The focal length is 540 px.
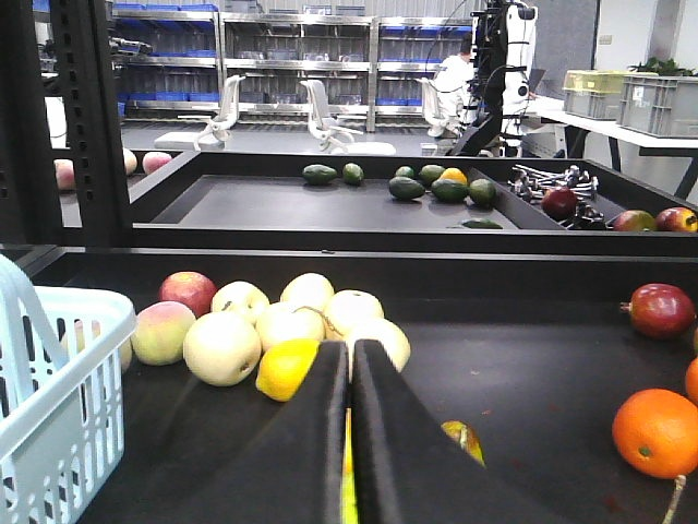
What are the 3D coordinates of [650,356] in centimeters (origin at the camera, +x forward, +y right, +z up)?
(70.2, 39.3, -14.4)

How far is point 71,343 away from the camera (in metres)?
0.493

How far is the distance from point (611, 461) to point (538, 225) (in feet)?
2.147

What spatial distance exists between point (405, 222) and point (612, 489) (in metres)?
0.780

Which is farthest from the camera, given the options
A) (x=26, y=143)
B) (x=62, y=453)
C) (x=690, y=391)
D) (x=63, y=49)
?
(x=26, y=143)

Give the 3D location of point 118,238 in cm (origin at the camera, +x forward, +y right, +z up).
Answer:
(87.5, -36.9, 1.1)

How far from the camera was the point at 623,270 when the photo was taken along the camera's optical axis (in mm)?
832

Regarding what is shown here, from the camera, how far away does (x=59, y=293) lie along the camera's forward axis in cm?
48.9

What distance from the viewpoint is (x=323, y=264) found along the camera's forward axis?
831 millimetres

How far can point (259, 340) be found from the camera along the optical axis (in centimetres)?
62.6

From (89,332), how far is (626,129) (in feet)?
7.980

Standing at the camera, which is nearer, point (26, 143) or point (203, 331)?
point (203, 331)

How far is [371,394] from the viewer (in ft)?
0.299

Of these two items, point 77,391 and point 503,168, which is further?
point 503,168

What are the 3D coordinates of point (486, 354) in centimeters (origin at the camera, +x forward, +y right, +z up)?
(69.7, 18.1, -14.1)

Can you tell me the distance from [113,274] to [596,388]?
0.691m

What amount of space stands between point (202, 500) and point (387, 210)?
1.249 meters

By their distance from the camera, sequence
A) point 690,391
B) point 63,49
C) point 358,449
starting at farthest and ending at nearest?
point 63,49
point 690,391
point 358,449

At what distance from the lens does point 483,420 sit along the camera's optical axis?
0.569 metres

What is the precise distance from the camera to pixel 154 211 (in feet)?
3.810

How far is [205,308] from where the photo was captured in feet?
2.409

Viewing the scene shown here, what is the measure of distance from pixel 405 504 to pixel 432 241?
0.883m

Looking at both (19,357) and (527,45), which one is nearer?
(19,357)
